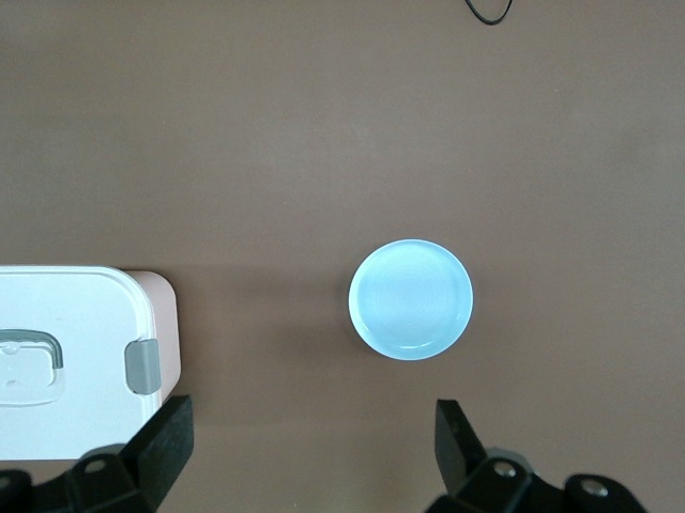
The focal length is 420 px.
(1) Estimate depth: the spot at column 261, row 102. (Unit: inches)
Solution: 23.7
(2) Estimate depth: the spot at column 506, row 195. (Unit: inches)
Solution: 24.2
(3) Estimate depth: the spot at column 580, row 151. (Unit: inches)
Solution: 23.8
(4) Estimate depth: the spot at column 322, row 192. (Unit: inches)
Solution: 24.3
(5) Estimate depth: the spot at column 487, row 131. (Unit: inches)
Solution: 23.8
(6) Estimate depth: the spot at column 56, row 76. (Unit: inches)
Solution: 23.7
